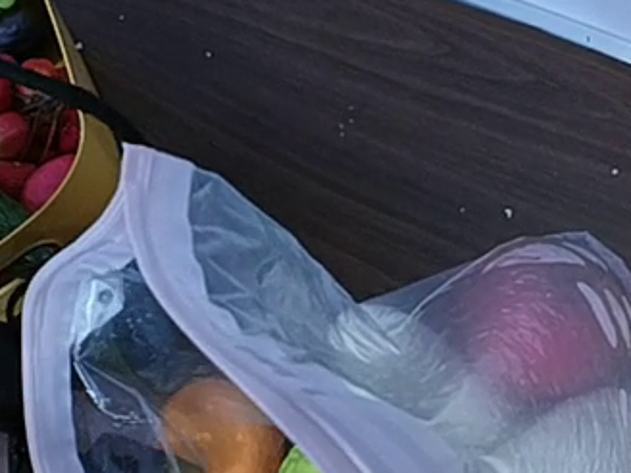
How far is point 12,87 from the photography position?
0.476m

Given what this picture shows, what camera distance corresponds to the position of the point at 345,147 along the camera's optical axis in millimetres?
479

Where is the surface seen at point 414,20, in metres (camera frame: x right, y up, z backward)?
(0.080, 0.178, -0.512)

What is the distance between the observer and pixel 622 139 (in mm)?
441

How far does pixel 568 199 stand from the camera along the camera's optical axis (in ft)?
1.421

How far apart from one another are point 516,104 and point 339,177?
14.4cm

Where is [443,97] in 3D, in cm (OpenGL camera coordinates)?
(9.7, 10.6, -48.1)

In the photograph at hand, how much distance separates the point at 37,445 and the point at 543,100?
433 mm

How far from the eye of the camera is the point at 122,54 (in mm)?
553

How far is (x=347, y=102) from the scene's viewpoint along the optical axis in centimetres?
49.3

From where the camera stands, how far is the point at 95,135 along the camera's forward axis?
40.3cm

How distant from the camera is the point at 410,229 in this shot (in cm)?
44.6

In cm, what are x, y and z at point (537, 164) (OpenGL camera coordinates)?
(15.9, 5.1, -44.6)

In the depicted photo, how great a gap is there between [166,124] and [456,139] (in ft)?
0.759

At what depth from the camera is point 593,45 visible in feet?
1.562
